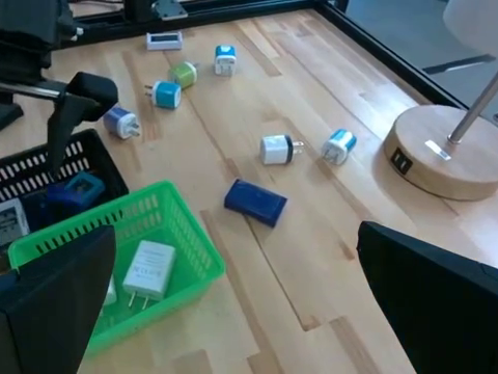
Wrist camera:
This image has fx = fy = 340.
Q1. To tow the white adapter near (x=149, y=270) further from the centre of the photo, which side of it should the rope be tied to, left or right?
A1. left

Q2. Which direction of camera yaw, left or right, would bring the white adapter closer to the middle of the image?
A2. left

